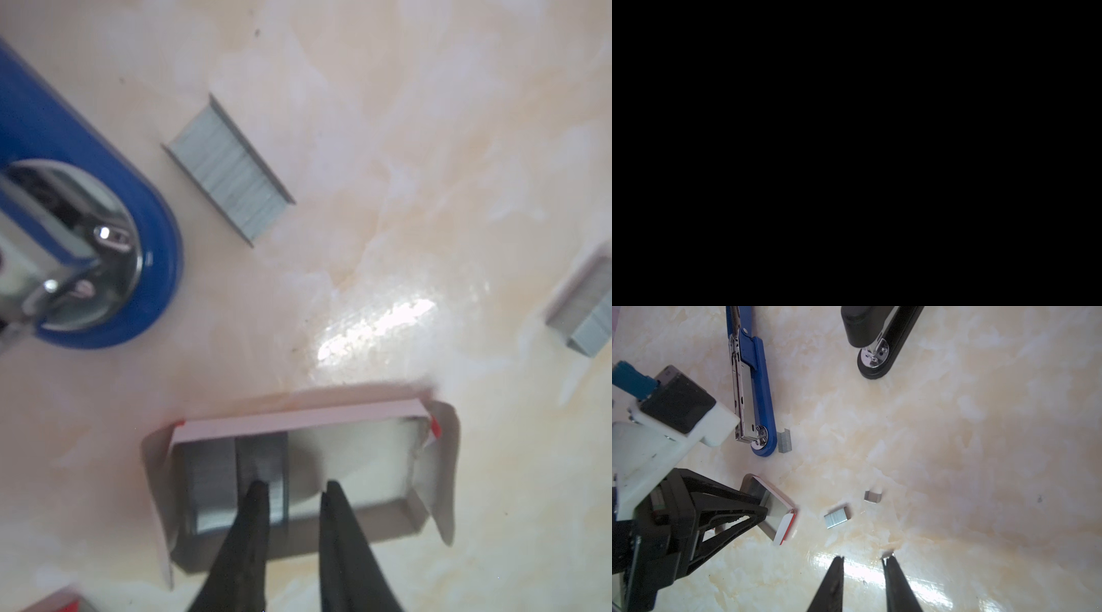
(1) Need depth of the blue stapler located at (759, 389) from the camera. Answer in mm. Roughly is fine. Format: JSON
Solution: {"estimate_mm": 239}
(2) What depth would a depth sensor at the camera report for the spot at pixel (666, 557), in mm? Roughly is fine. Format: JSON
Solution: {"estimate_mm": 136}
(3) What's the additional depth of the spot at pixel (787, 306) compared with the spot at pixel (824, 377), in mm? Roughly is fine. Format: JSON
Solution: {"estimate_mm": 34}
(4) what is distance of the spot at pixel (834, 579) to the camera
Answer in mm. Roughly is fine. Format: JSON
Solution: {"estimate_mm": 75}
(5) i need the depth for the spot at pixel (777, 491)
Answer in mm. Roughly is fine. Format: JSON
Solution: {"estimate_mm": 224}
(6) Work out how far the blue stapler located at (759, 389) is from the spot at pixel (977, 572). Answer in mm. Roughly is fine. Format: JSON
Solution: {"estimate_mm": 290}
